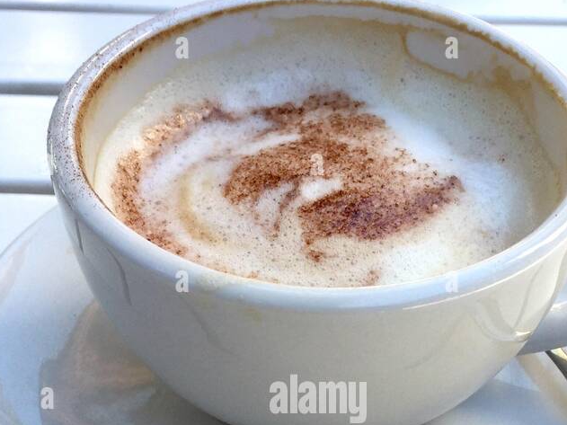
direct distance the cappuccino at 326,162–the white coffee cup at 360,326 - 0.08 m.
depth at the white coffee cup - 0.29 m.
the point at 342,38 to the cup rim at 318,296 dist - 0.11 m.
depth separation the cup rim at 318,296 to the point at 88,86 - 0.04 m.
